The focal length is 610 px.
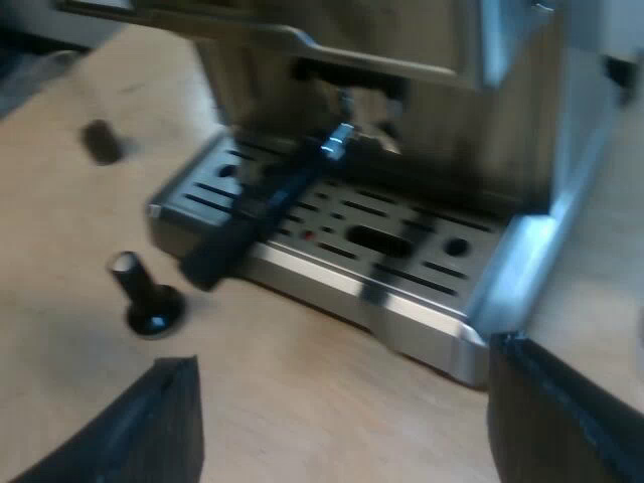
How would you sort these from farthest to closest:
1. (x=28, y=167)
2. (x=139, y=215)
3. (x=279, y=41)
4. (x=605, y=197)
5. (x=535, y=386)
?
(x=28, y=167) → (x=139, y=215) → (x=605, y=197) → (x=279, y=41) → (x=535, y=386)

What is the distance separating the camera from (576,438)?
0.08 m

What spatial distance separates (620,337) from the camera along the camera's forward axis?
1.445 ft

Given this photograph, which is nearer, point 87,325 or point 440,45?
point 440,45

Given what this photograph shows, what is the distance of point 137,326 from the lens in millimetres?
508

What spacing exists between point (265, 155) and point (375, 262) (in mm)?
168

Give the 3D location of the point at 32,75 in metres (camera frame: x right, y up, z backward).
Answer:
(-1.242, 0.738, -2.584)

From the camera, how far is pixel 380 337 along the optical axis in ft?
1.48

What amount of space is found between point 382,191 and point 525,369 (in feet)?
1.33

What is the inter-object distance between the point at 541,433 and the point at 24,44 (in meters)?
3.06

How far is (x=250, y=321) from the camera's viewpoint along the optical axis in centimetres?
50.5

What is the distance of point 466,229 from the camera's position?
1.495ft

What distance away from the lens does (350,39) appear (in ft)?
0.97

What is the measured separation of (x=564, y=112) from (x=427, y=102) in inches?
3.69

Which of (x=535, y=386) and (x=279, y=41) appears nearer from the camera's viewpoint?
(x=535, y=386)

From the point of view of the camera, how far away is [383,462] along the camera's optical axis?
40.9 cm

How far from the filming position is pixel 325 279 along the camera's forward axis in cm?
45.2

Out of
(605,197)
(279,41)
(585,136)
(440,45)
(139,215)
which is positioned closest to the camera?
(440,45)

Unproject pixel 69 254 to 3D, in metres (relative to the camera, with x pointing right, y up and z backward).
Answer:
(-0.251, -0.001, -0.595)

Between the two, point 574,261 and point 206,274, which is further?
point 574,261

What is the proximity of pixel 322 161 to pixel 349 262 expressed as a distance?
101mm

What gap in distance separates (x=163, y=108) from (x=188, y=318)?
0.33m

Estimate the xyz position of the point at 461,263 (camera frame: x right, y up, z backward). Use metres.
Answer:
(0.092, -0.007, -0.435)
